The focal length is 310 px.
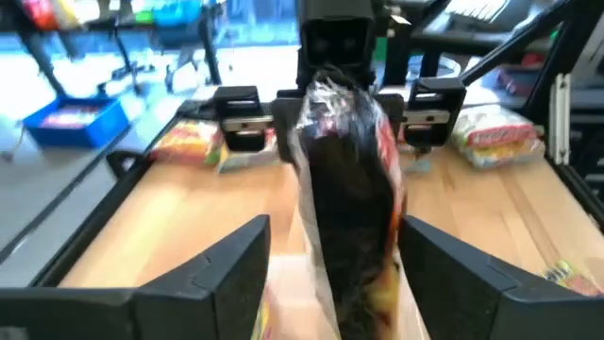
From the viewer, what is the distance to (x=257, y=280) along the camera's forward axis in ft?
0.288

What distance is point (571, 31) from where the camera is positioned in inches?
19.06

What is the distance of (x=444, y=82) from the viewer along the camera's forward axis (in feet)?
0.707

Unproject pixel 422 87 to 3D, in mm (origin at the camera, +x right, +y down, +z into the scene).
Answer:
(83, -61, 216)

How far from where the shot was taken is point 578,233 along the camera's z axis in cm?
41.3

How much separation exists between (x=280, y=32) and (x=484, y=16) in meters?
2.738

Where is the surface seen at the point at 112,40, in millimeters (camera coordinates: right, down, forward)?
(-1977, -1372, 3114)

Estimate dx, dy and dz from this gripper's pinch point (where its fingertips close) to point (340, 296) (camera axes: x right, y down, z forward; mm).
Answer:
(3, 26, 2)

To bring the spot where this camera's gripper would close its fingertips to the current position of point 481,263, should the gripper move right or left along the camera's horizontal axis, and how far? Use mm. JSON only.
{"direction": "right", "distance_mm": 30}

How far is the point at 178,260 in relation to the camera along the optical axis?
1.356ft

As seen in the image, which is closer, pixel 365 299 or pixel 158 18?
pixel 365 299

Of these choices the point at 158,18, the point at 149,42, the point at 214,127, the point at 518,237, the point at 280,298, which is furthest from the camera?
the point at 149,42

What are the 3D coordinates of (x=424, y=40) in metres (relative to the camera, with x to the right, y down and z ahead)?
(0.349, -0.389, 0.887)

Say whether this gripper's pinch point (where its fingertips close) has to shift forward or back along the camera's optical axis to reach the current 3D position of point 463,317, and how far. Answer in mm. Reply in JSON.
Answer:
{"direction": "back", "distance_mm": 41}

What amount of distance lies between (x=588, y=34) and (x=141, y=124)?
260.9 cm

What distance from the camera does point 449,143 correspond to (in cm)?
58.5

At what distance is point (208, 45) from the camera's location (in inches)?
82.15

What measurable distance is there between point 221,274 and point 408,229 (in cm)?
6.0

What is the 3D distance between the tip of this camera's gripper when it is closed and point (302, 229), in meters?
0.342

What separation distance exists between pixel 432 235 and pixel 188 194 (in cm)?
48.7

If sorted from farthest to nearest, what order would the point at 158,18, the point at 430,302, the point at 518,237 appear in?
the point at 158,18 → the point at 518,237 → the point at 430,302

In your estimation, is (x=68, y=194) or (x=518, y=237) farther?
(x=68, y=194)

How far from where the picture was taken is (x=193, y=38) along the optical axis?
95.30 inches

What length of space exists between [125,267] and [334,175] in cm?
42.0

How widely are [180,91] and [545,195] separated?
9.633ft

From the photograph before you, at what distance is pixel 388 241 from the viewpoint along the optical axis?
0.342ft

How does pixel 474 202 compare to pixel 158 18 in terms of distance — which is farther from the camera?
pixel 158 18
